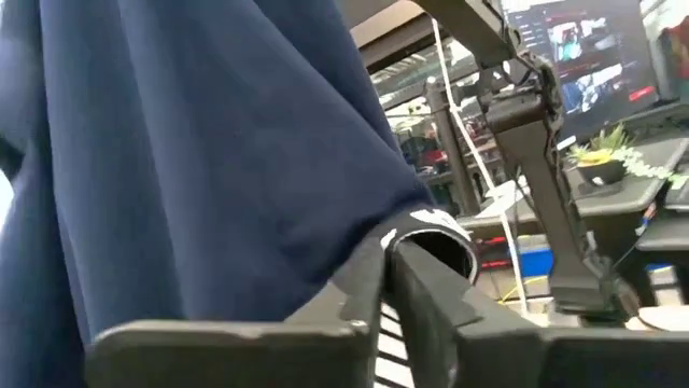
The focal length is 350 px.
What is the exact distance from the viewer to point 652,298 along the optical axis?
26.40 inches

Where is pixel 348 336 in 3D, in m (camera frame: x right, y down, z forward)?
(0.000, 0.014, 0.035)

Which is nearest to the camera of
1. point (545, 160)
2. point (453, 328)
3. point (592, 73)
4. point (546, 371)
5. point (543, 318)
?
point (546, 371)

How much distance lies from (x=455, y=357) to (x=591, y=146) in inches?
37.06

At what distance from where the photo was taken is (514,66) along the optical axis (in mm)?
422

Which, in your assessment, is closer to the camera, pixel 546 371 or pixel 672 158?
pixel 546 371

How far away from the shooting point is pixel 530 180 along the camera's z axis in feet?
1.476

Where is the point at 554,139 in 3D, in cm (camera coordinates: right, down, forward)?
(25.0, -7.0, 41.7)

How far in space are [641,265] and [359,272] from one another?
838 millimetres

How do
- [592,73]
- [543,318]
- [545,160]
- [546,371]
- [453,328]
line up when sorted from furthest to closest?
[592,73] → [543,318] → [545,160] → [453,328] → [546,371]

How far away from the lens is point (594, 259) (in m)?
0.450

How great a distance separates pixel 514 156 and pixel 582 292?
20.1cm

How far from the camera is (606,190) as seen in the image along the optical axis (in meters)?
0.752

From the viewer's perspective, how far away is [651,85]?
2.833 feet

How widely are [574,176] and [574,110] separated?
0.157 meters

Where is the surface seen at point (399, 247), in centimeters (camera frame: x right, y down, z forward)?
(1.5, 1.4, 10.2)

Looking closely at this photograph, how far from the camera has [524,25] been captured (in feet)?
2.404

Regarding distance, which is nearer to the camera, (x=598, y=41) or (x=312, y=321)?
(x=312, y=321)

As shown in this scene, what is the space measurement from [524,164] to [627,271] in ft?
1.504

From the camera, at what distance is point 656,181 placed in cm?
70.4

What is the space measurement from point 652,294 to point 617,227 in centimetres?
14.3

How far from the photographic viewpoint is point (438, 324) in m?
0.065

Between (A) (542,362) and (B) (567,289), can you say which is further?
(B) (567,289)
